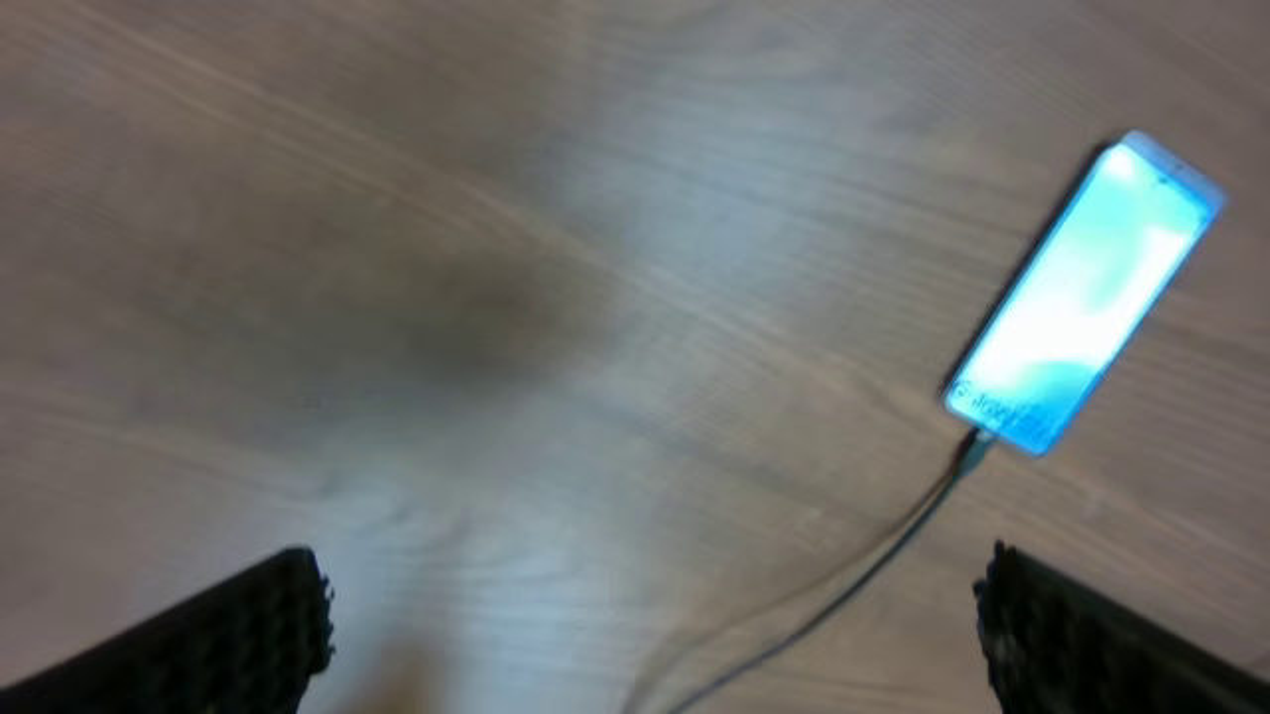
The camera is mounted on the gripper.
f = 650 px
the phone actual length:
16.9 centimetres
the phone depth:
32.6 centimetres
